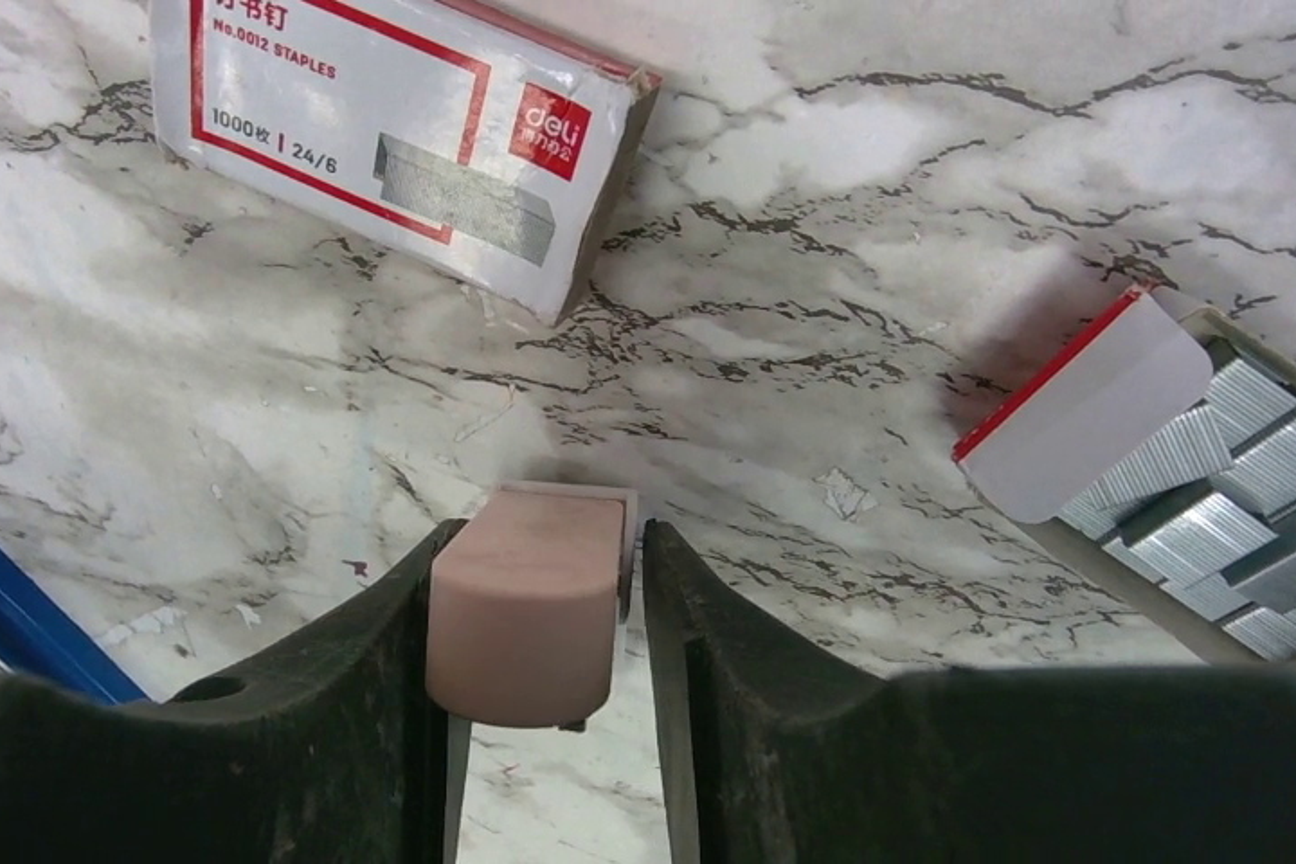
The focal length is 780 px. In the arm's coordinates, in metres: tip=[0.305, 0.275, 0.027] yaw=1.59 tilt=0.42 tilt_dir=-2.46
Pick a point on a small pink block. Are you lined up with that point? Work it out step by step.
Small pink block: pixel (524, 571)
Going straight down, the gripper lands at: (574, 509)
Gap right in the image: about 0.006 m (measured parallel to the ground, though from here the point appears left of the landing spot)
Gap up in the image: about 0.023 m (measured parallel to the ground, though from here the point appears below the landing spot)
Image right, in the arm's axes = (cos(yaw), sin(yaw)) = (cos(1.59), sin(1.59)) = (-0.019, 1.000)
Image up, in the arm's axes = (-sin(yaw), cos(yaw)) = (-1.000, -0.019)
Move = gap right * image right + gap up * image up = 0.006 * (-0.019, 1.000) + 0.023 * (-1.000, -0.019) = (-0.023, 0.006) m
New position = tip + move = (0.305, 0.275) + (-0.023, 0.006) = (0.282, 0.281) m
Distance to move = sqrt((-0.023)^2 + 0.006^2) = 0.024 m
Lined up (within 0.02 m)? 0.024 >= 0.02, so no
